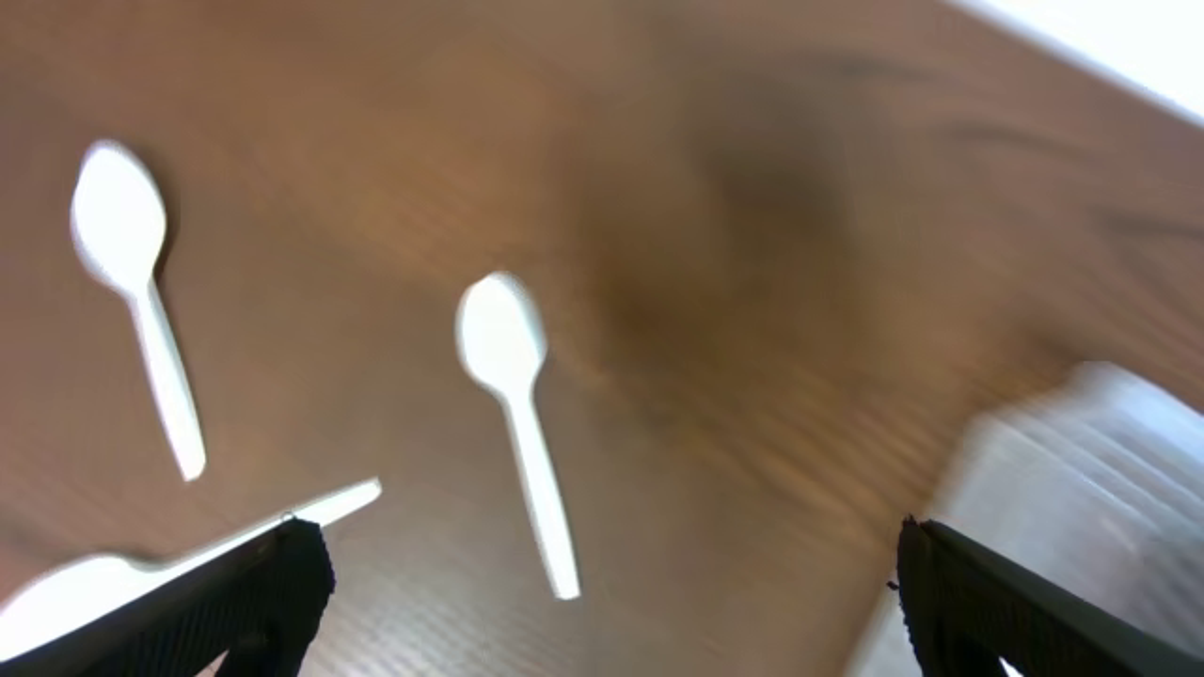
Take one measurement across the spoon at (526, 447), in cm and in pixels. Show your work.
Actual size ~ 16.6 cm
Edge pixels: (485, 279), (564, 598)
Apparent size = sqrt((564 - 485)**2 + (598 - 279)**2) = 329 px
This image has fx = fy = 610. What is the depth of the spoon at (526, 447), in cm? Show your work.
Distance = focal length * actual size / apparent size = 610 * 16.6 / 329 = 30.8 cm
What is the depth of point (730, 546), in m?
0.308
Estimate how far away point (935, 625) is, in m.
0.083
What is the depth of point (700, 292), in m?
0.336
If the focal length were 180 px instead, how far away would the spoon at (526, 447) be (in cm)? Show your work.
Distance = focal length * actual size / apparent size = 180 * 16.6 / 329 = 9.1 cm
